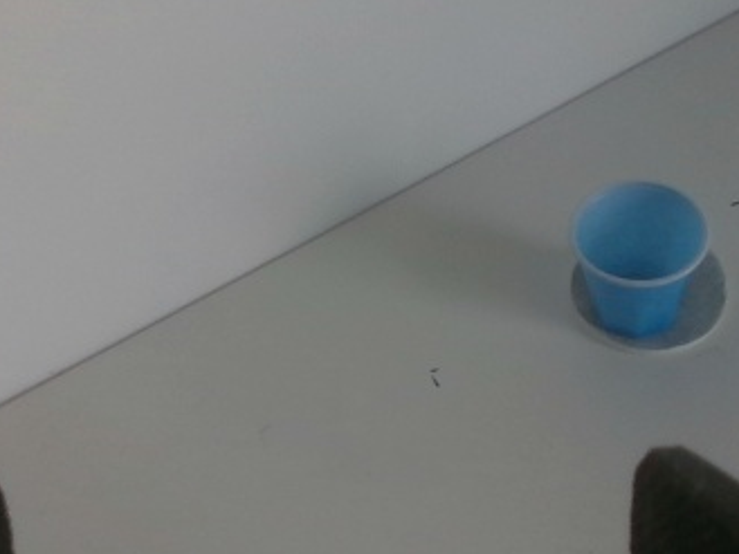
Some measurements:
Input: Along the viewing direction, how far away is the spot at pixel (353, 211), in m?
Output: 0.719
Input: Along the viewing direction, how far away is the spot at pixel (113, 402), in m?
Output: 0.687
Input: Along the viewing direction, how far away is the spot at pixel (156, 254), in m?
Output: 0.662
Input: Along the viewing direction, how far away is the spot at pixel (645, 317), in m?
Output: 0.592
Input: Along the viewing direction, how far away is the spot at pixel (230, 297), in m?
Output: 0.714
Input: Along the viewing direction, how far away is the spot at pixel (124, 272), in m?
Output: 0.661
